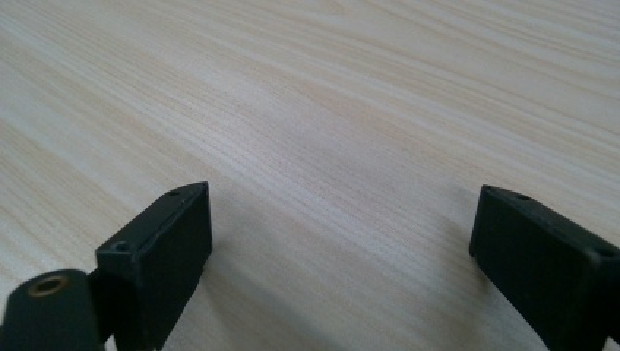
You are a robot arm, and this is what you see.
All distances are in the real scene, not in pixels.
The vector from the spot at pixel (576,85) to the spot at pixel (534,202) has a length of 9.7 cm.
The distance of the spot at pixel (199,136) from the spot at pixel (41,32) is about 10.7 cm.
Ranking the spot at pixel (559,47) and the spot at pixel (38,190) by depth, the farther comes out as the spot at pixel (559,47).
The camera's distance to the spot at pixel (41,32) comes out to 15.3 cm.
